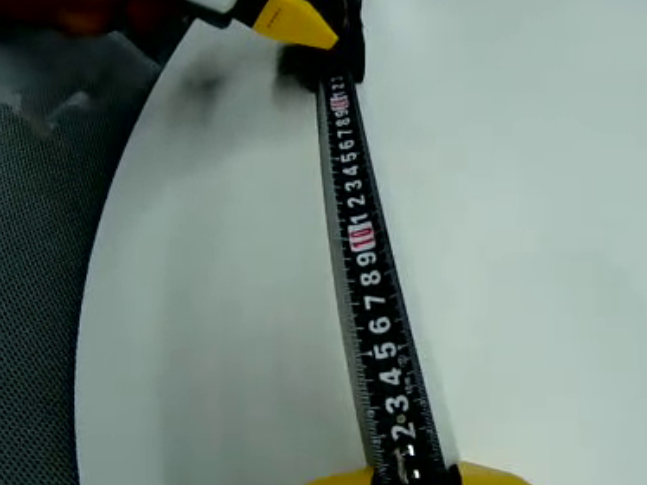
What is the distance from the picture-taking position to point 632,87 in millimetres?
195

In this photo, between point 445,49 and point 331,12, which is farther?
point 445,49

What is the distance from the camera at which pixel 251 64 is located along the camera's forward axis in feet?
0.96

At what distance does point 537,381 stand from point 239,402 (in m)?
0.12

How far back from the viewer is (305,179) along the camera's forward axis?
19.9 cm

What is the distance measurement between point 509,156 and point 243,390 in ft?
0.58

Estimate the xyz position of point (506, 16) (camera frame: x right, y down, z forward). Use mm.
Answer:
(154, -227, 272)

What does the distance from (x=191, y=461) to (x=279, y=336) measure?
0.07 metres

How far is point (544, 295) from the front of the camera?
0.13m

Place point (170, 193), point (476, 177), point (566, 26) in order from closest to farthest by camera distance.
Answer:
1. point (476, 177)
2. point (170, 193)
3. point (566, 26)

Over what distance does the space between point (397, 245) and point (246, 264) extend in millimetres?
74

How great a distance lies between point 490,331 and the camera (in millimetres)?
132

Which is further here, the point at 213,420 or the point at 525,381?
the point at 213,420

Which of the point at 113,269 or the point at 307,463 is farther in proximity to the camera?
the point at 113,269

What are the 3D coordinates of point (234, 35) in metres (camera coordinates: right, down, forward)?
(-0.110, -0.225, 0.348)

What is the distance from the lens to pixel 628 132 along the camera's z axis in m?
0.17

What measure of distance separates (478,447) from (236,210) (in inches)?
6.54

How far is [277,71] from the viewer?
0.27 metres

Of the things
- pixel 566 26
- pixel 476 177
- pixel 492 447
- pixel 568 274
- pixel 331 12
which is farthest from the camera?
pixel 566 26

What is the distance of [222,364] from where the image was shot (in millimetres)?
155

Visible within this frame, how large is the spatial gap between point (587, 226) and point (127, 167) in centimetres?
31.5

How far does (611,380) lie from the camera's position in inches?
4.19

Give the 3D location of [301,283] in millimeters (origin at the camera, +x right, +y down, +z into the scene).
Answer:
(-10, 18, 166)
